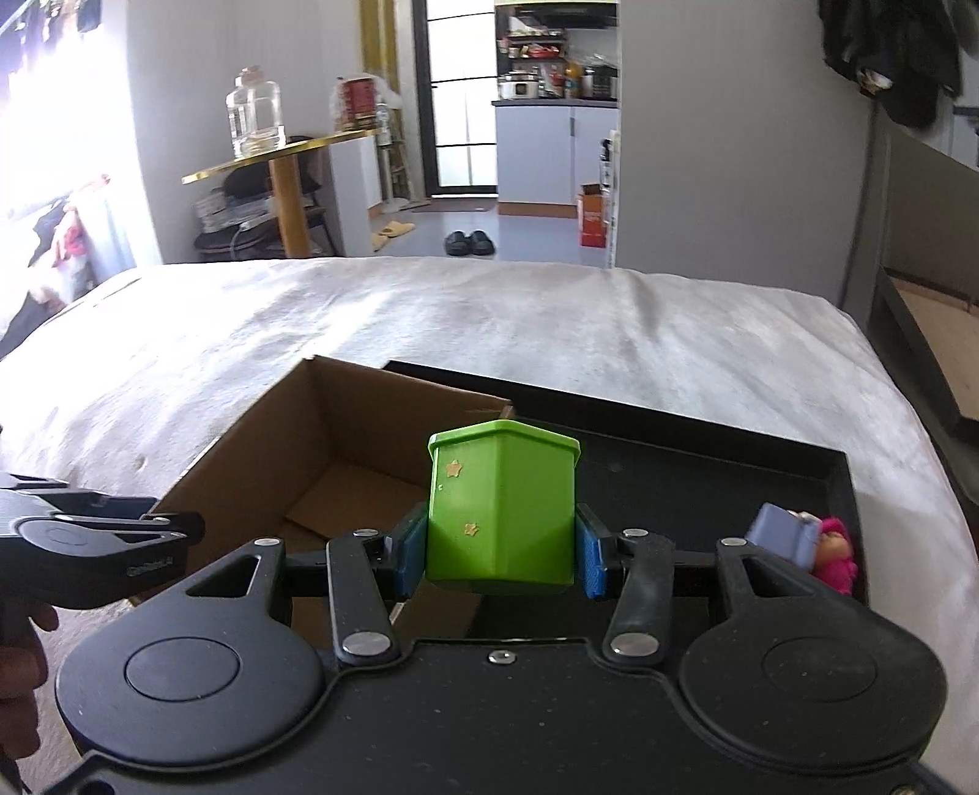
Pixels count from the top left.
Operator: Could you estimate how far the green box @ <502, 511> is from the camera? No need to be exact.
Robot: About 0.11 m.
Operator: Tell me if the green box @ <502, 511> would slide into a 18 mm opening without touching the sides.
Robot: No.
